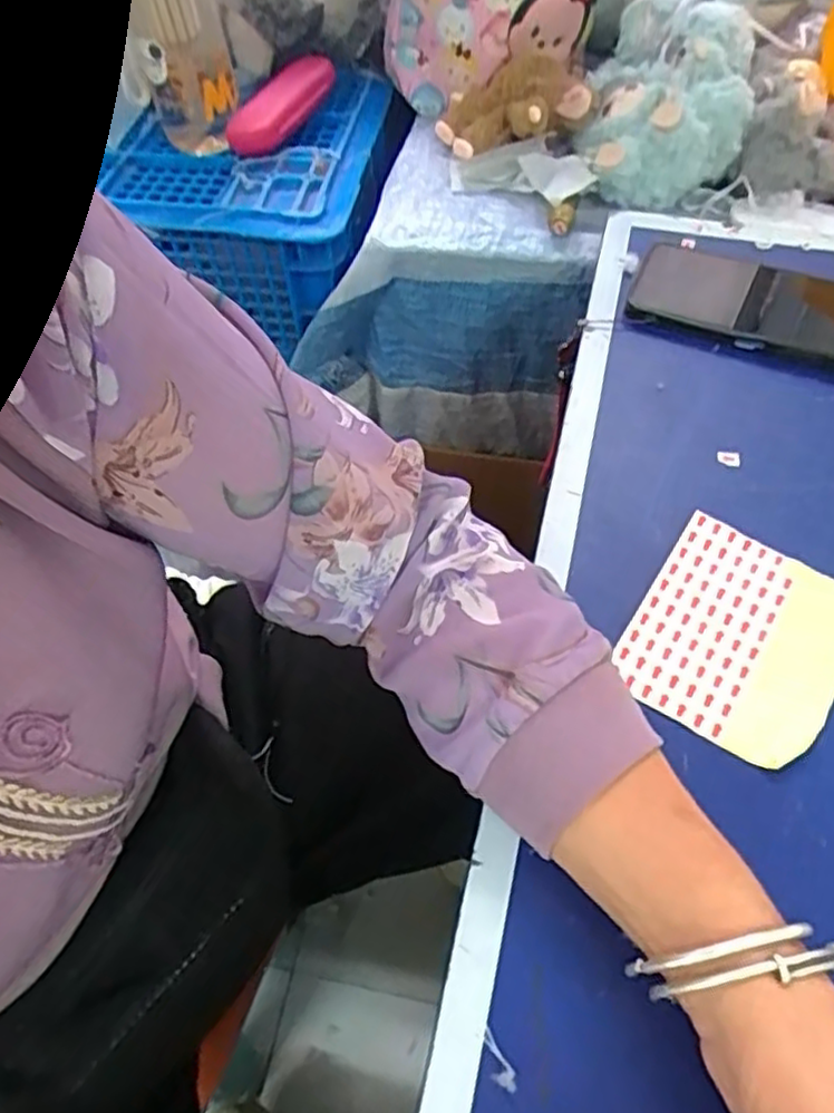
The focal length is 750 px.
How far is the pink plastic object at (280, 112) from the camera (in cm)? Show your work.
Endpoints: (232, 151), (331, 62)
Actual span ~ 12.3 cm
Apparent span = sqrt((331 - 232)**2 + (151 - 62)**2) = 133 px
Distance = focal length * actual span / apparent span = 750 * 12.3 / 133 = 69.4 cm
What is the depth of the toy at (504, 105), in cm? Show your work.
Endpoints: (435, 133), (590, 89)
Actual span ~ 14.1 cm
Apparent span = sqrt((590 - 435)**2 + (133 - 89)**2) = 161 px
Distance = focal length * actual span / apparent span = 750 * 14.1 / 161 = 65.7 cm
